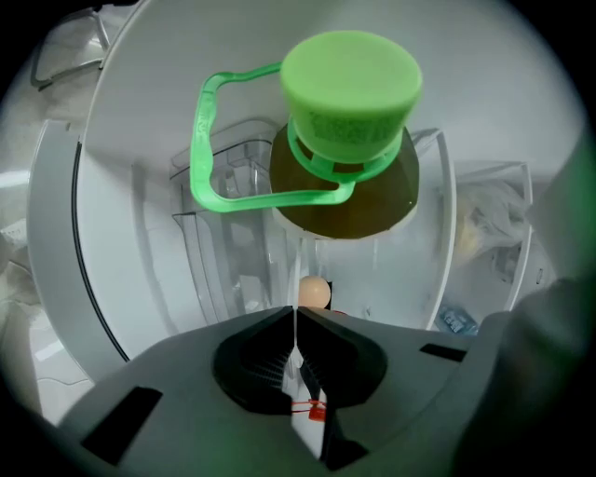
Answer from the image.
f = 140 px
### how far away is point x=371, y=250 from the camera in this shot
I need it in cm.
around 38.2 centimetres

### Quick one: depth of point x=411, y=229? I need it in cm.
around 33.6 centimetres

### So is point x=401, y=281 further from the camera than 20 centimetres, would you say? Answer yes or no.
yes

